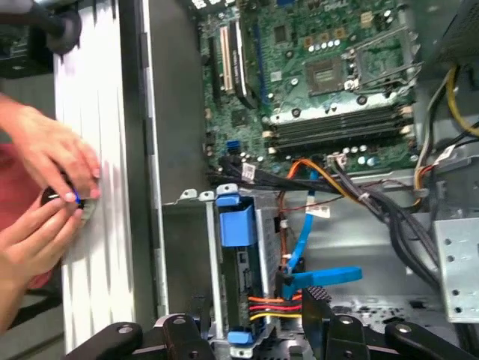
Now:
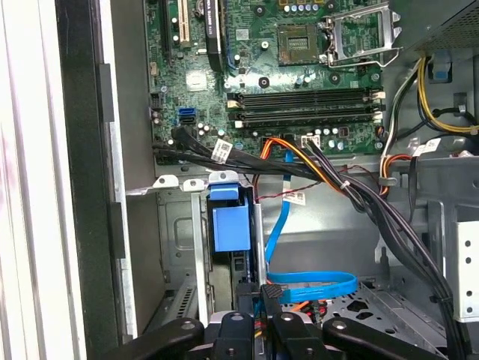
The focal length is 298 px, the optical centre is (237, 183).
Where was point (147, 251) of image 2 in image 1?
[199, 256]
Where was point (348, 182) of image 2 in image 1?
[366, 194]
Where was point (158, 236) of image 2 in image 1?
hidden
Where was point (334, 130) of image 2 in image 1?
[362, 147]
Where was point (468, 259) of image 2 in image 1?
[450, 257]
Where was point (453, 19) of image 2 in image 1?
[448, 32]
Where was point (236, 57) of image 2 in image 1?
[270, 95]
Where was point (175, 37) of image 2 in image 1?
[222, 88]
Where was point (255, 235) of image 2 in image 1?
[257, 235]
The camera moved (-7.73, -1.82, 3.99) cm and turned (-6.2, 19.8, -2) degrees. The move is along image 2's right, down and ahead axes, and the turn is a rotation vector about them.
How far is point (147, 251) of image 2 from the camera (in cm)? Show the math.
Match in image 1: (199, 256)
Lens distortion: small
Without the rotation = (199, 256) rotated by (6.2, -19.8, 2) degrees = (84, 225)
Shift in x = 84 - 147 = -63 px
Pixels from centre = 84 - 237 = -153 px
Depth = (focal length * move right - pixels from centre * move ahead) / shift = (298 * (-7.73) - (-153) * 3.99) / (-63) = (-2303.54 - (-610.47)) / (-63) = -1693.07 / (-63) = 26.9 cm
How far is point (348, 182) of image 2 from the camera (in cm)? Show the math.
Match in image 1: (366, 194)
Lens distortion: small
Without the rotation = (366, 194) rotated by (6.2, -19.8, 2) degrees = (256, 164)
Shift in x = 256 - 348 = -92 px
Pixels from centre = 256 - 237 = 19 px
Depth = (focal length * move right - pixels from centre * move ahead) / shift = (298 * (-7.73) - 19 * 3.99) / (-92) = (-2303.54 - 75.81) / (-92) = -2379.35 / (-92) = 25.9 cm
